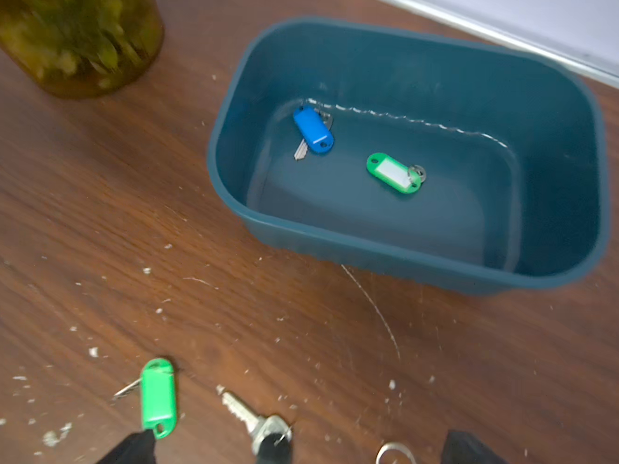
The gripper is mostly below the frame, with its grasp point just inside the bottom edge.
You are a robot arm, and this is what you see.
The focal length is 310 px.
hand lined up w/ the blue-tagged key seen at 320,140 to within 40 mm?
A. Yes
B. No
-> B. No
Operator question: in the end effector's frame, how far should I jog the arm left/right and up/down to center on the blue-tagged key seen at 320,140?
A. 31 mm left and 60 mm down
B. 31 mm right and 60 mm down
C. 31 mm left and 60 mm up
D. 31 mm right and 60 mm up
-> D. 31 mm right and 60 mm up
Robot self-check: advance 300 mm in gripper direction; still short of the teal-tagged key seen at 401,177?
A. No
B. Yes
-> A. No
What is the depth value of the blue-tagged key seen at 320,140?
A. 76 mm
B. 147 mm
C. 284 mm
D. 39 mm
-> C. 284 mm
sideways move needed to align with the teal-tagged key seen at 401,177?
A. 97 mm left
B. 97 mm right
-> B. 97 mm right
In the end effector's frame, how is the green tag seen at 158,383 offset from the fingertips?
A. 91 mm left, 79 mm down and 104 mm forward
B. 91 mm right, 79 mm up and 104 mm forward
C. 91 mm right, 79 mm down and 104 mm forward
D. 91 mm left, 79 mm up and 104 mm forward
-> A. 91 mm left, 79 mm down and 104 mm forward
